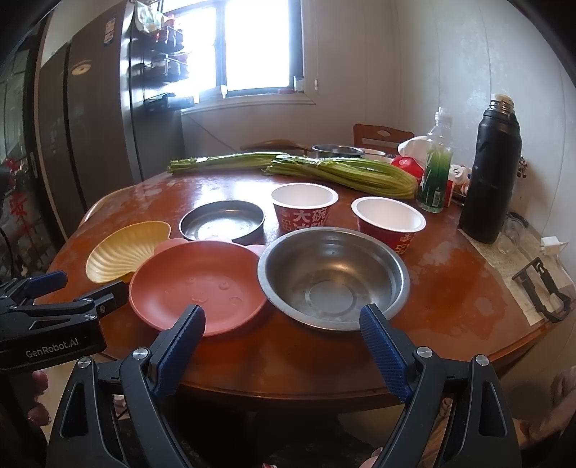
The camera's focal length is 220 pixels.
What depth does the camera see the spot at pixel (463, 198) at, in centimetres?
45.4
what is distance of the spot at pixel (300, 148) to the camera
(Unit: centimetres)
130.9
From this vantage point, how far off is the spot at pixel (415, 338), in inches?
6.9
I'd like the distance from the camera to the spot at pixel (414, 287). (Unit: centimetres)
23.4
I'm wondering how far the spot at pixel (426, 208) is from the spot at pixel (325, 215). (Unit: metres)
0.271
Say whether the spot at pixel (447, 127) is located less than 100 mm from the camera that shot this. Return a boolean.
false
